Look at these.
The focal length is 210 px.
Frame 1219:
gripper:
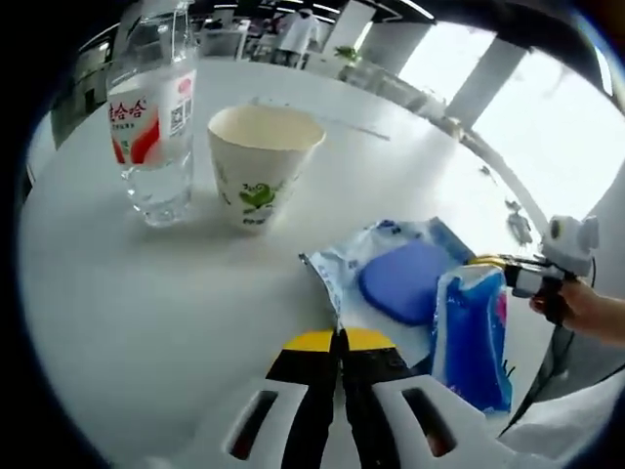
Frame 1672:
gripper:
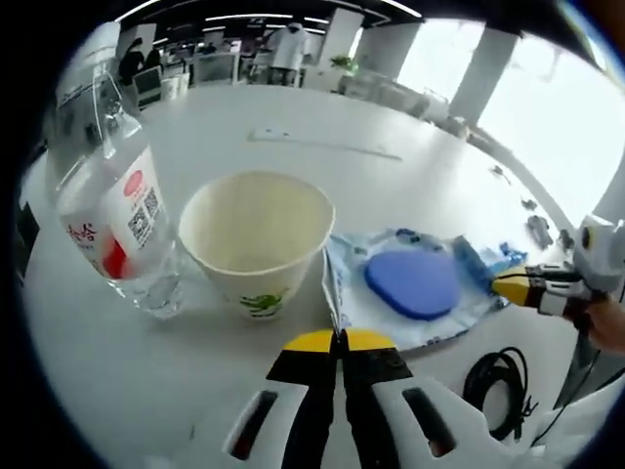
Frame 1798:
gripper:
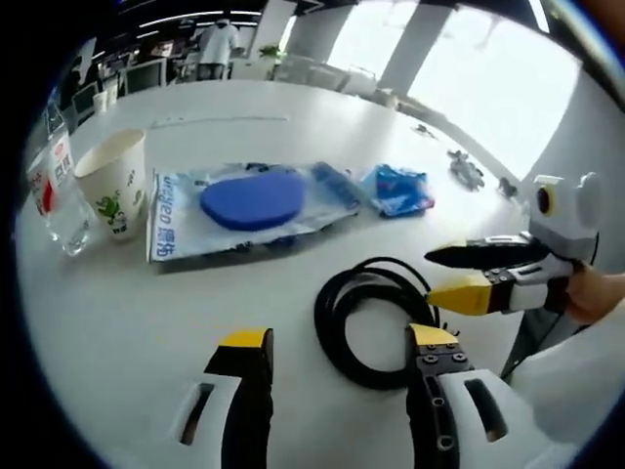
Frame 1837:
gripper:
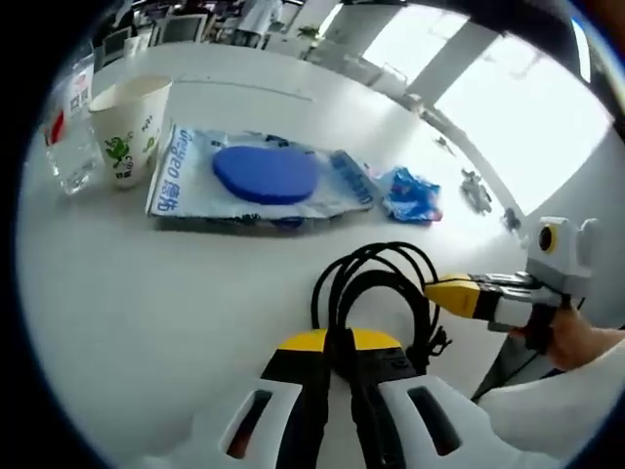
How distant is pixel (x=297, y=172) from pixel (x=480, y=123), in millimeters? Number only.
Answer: 2513
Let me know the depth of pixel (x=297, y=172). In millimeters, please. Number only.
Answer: 195
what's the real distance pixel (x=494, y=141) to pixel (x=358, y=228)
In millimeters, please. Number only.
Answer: 2383
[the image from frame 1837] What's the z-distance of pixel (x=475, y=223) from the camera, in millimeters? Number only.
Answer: 460
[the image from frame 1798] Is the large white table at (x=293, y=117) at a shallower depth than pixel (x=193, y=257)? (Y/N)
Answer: N
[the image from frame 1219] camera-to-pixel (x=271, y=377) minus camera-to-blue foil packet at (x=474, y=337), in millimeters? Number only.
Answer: -64
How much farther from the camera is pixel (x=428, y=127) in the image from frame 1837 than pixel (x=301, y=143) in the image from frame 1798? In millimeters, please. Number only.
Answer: 712
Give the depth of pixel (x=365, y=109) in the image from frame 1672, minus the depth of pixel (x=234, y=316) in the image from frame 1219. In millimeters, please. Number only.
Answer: 521
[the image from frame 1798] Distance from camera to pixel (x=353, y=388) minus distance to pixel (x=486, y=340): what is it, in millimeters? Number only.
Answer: -61
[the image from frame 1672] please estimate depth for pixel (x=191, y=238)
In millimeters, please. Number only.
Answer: 79
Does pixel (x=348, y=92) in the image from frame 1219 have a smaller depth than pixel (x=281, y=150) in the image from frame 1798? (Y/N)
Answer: N
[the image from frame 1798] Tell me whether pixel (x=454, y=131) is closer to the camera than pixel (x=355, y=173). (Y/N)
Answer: N
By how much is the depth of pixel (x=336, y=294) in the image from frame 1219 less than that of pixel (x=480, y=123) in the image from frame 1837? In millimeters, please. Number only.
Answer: 1439
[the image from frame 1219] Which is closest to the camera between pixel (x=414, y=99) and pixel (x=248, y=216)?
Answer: pixel (x=248, y=216)
